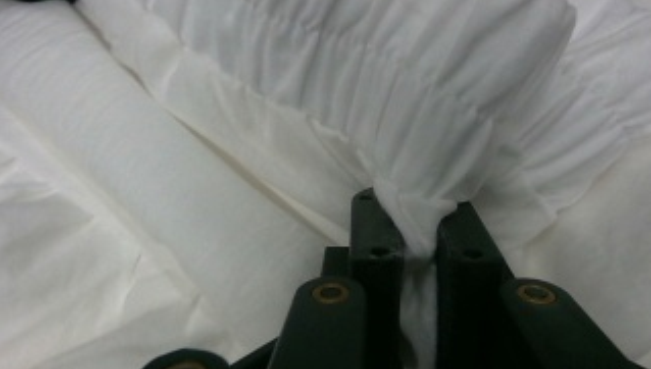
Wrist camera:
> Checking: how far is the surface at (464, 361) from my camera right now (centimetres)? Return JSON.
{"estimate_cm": 7.7}
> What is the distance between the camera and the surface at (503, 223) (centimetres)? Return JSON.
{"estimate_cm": 11.9}
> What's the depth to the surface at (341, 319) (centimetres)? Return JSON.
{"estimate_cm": 6.5}
